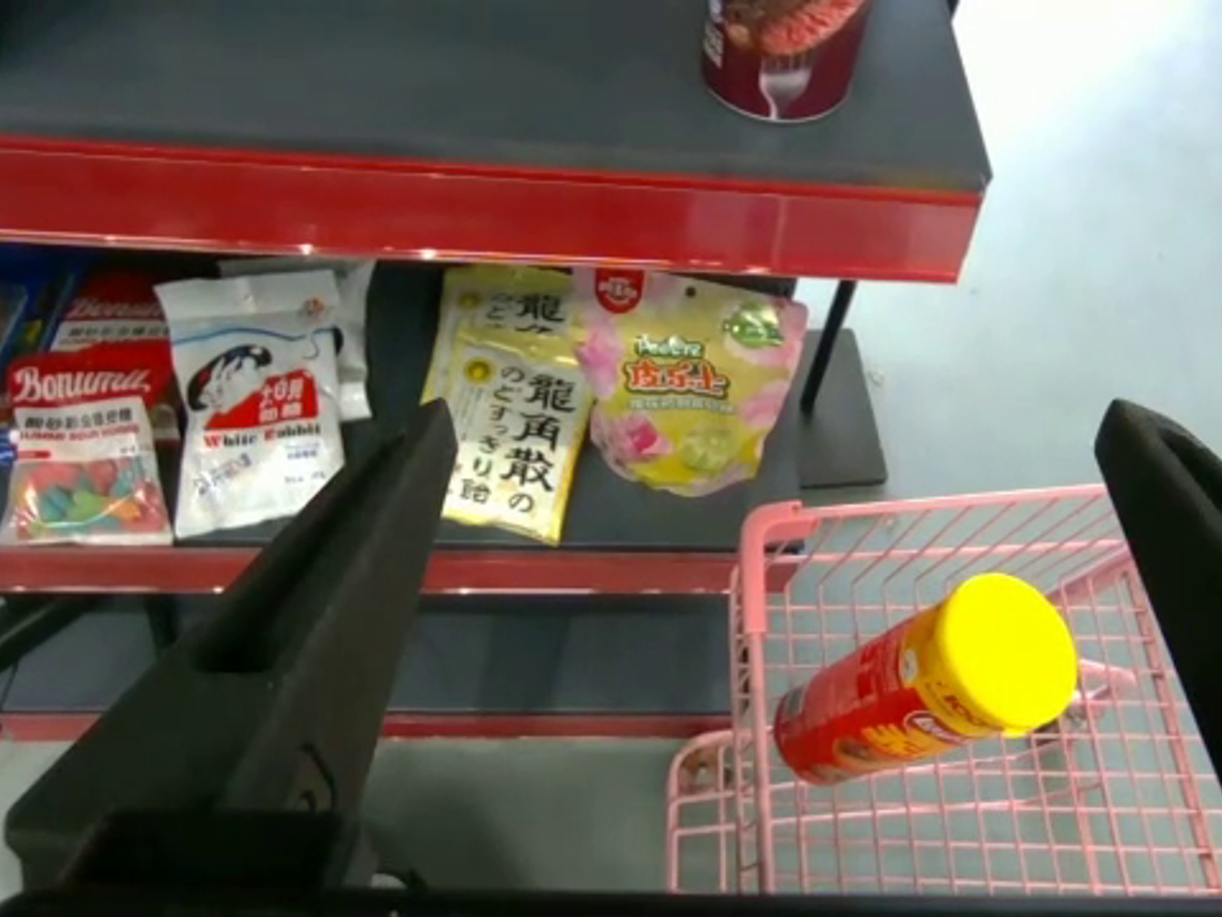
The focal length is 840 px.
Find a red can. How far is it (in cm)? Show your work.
Location: (930, 686)
Edges: (892, 627), (953, 750)
Size in pixels = sqrt((953 - 892)^2 + (750 - 627)^2) = 137 px
Real size ≈ 6.3 cm
Depth = focal length * real size / size in pixels = 840 * 6.3 / 137 = 38.6 cm
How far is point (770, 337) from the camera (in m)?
0.59
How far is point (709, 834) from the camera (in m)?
1.06
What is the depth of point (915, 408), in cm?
148.9
